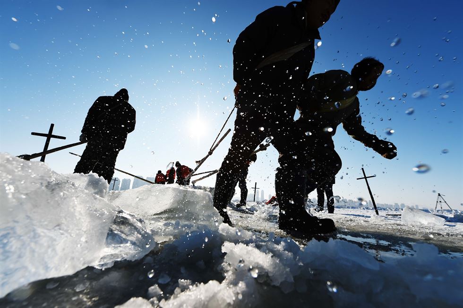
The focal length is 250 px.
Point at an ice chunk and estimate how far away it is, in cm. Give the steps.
Position in the image: (167, 205)
Opposite edges: (106, 197), (218, 211)
Apparent size = √((218 − 106)² + (211 − 197)²) = 113 px
Physical size ≈ 59.1 cm
Depth = focal length × physical size ÷ apparent size = 250 × 59.1 ÷ 113 = 130.8 cm
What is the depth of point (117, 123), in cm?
269.7
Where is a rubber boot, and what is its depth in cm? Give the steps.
Position in the image: (295, 203)
Opposite edges: (280, 164), (310, 234)
Apparent size = √((310 − 280)² + (234 − 164)²) = 76 px
Physical size ≈ 42.6 cm
Depth = focal length × physical size ÷ apparent size = 250 × 42.6 ÷ 76 = 140.1 cm
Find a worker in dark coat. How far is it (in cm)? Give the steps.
Position in the image: (334, 112)
Opposite edges: (310, 192), (363, 59)
Apparent size = √((363 − 310)² + (192 − 59)²) = 143 px
Physical size ≈ 120.9 cm
Depth = focal length × physical size ÷ apparent size = 250 × 120.9 ÷ 143 = 211.4 cm
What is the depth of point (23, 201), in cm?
63.3
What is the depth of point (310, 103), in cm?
200.8
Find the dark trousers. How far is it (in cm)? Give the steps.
Position in the image: (255, 133)
Opposite edges: (271, 96), (280, 209)
Apparent size = √((280 − 271)² + (209 − 96)²) = 113 px
Physical size ≈ 66.5 cm
Depth = focal length × physical size ÷ apparent size = 250 × 66.5 ÷ 113 = 147.1 cm
